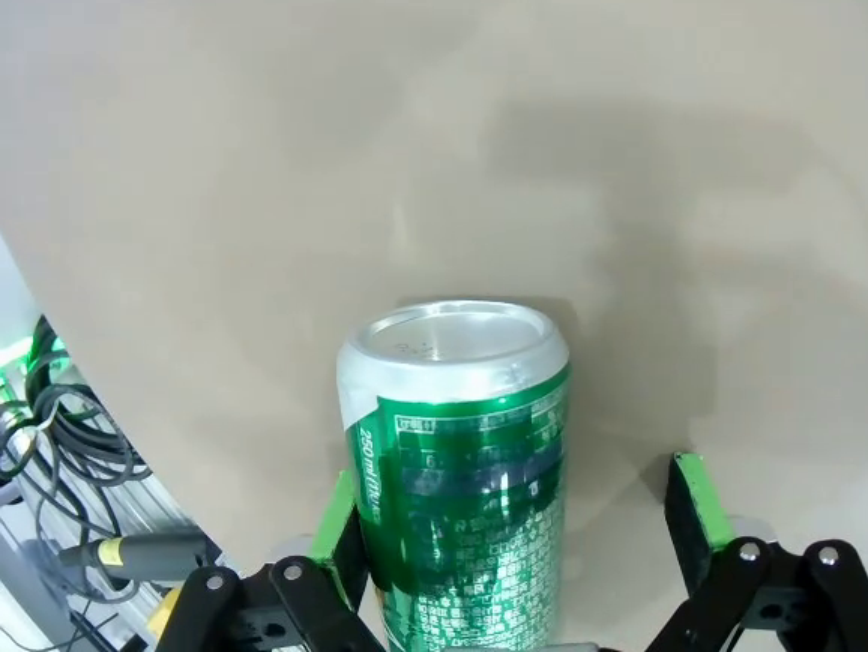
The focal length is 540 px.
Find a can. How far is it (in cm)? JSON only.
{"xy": [452, 388], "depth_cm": 9.6}
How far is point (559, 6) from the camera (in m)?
0.114
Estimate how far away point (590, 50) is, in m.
0.115
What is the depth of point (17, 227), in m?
0.179
